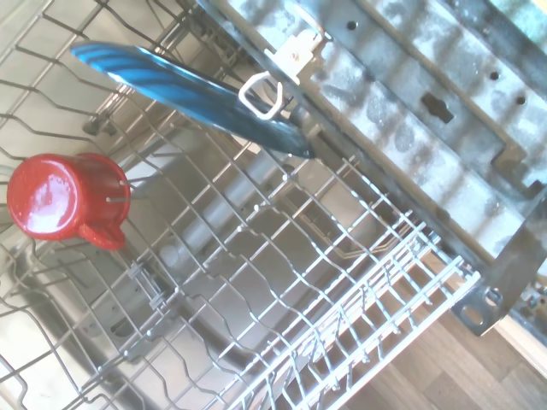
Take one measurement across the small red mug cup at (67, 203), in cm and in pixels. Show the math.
Physical span ≈ 8.0 cm
Edge pixels: (63, 239), (73, 156)
Apparent span = √((73 - 63)² + (239 - 156)²) = 84 px
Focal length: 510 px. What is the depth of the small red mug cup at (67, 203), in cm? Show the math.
Depth = focal length · physical span / apparent span = 510 · 8.0 / 84 = 48.6 cm
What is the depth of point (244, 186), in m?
0.571
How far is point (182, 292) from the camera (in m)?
0.571
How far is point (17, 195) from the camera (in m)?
0.477
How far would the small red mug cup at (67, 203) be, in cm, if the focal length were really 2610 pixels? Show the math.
Depth = focal length · physical span / apparent span = 2610 · 8.0 / 84 = 248.6 cm
